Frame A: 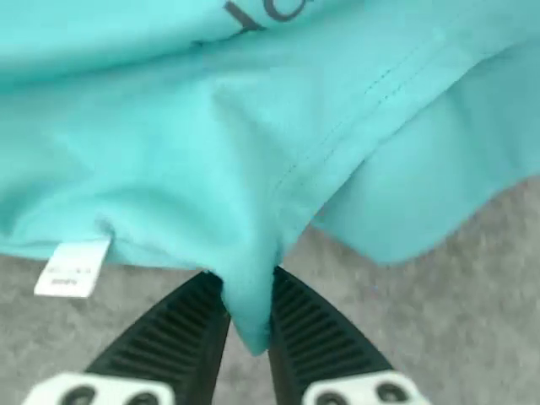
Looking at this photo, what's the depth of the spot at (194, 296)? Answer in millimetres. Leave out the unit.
107
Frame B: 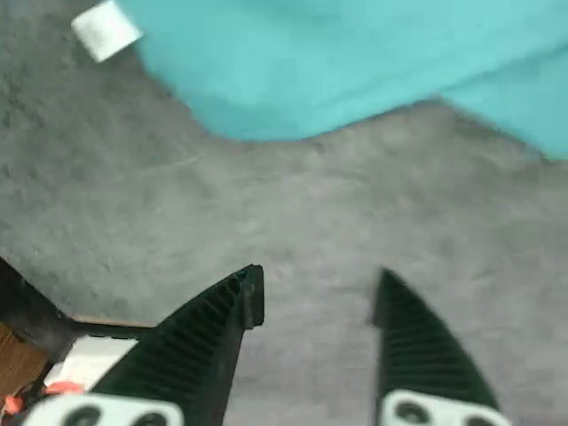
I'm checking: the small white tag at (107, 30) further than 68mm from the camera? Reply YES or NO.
YES
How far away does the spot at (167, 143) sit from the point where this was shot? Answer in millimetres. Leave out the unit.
176
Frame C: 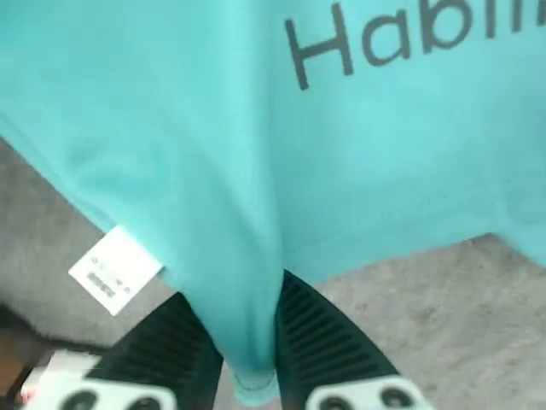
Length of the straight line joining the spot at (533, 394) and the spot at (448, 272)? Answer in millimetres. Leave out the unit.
113
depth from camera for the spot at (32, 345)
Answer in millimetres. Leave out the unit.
243
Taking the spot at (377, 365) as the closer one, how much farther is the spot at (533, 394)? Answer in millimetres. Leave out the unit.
130
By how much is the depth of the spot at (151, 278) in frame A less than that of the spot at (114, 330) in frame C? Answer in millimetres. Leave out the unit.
50
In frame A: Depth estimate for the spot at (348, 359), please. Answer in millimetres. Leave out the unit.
85
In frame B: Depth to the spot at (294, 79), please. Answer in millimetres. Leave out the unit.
153
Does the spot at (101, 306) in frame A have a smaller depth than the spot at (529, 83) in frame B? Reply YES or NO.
NO
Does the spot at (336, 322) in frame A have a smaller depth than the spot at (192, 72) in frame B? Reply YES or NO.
YES
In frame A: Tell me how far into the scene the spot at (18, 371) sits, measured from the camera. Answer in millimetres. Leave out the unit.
190
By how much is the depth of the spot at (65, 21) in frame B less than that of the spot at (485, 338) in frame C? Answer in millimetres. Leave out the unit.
38
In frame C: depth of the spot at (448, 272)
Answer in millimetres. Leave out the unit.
167
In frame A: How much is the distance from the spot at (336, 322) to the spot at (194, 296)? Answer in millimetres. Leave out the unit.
40
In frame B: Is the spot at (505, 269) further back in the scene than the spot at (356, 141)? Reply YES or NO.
YES
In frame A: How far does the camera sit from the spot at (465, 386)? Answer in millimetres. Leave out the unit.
209
